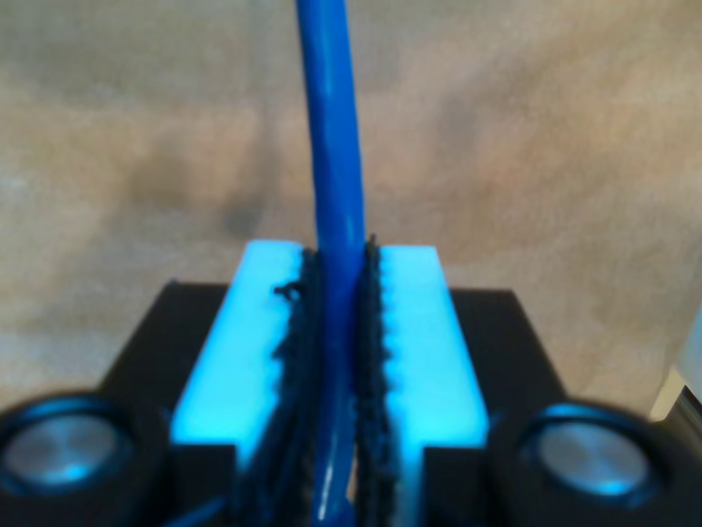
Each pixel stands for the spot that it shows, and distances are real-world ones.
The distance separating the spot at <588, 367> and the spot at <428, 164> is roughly 15.7cm.
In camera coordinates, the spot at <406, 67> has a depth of 22.3cm.
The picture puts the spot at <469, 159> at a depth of 25.0cm.
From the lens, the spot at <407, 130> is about 23.7cm away.
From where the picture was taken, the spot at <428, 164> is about 24.8cm away.
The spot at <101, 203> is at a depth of 23.6cm.
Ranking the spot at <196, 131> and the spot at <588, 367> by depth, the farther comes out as the spot at <588, 367>.
